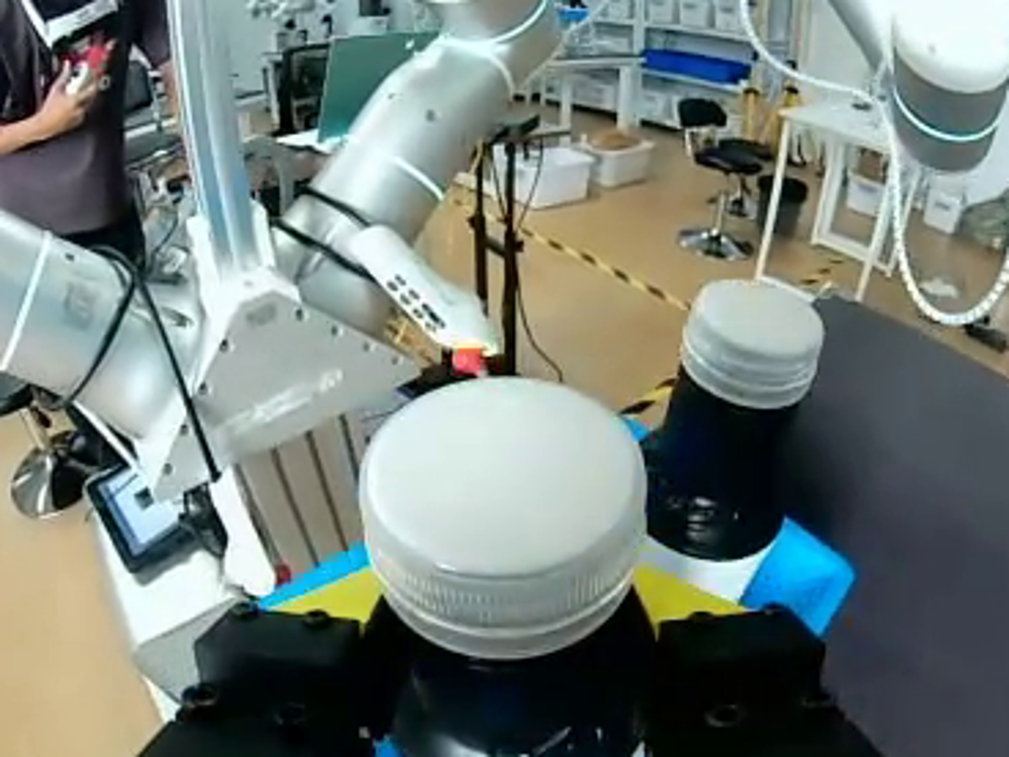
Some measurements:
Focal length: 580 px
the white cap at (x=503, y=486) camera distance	0.077 metres
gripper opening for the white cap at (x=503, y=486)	0.038 metres
